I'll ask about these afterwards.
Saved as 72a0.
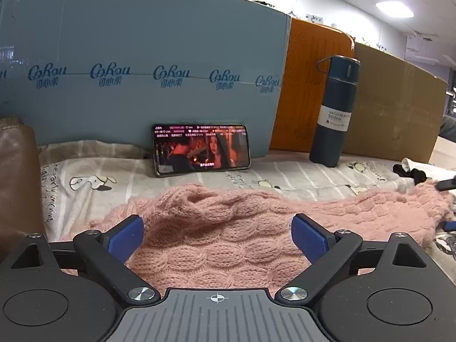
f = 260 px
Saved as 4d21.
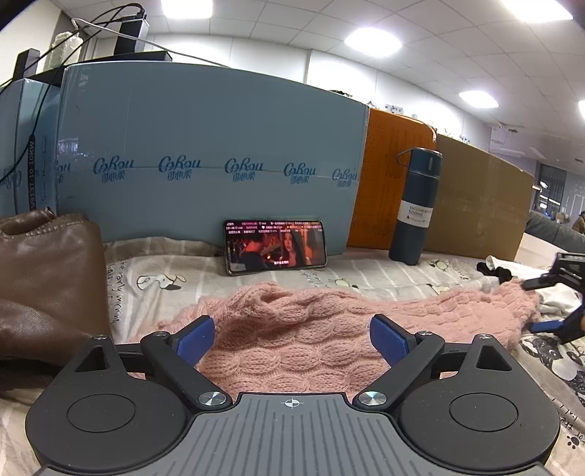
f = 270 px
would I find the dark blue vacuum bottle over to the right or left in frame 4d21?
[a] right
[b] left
[a]
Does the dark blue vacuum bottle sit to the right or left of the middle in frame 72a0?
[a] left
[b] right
[b]
